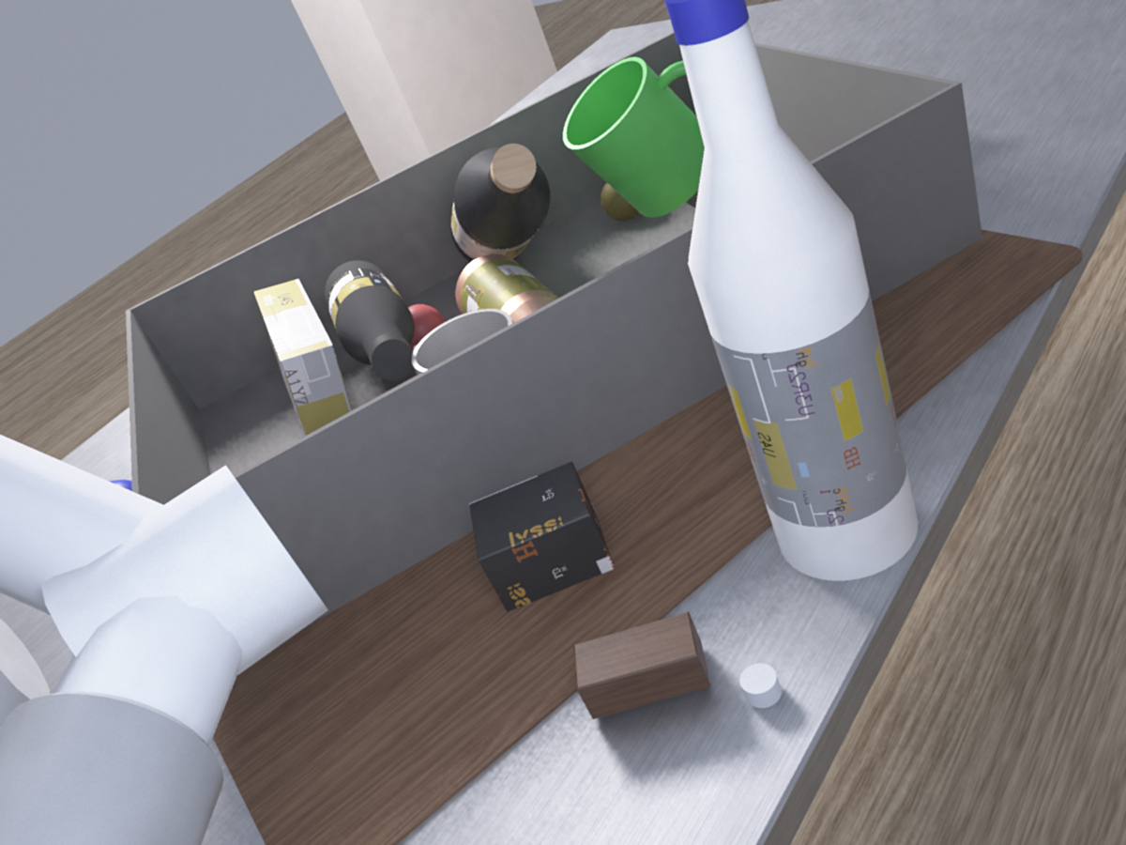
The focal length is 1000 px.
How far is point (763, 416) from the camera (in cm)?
47.7
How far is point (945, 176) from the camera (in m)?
0.697
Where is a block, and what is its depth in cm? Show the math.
Pixel: (640, 666)
Edges: (577, 683), (702, 648)
Size in the image = √((702 - 577)² + (683 - 648)²) = 130 px
Real size ≈ 6.5 cm
Distance = focal length · real size / size in the image = 1000 · 6.5 / 130 = 50.0 cm
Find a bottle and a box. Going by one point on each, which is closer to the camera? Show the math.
Bottle: pixel (790, 316), depth ≈ 43.5 cm
Box: pixel (304, 356), depth ≈ 74.8 cm
Compare the depths: 43.5 < 74.8
Closer: bottle
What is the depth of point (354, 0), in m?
2.483
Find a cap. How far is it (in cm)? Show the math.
Pixel: (760, 685)
Edges: (753, 664), (768, 706)
Size in the image = √((768 - 753)² + (706 - 664)²) = 45 px
Real size ≈ 2.0 cm
Distance = focal length · real size / size in the image = 1000 · 2.0 / 45 = 44.4 cm
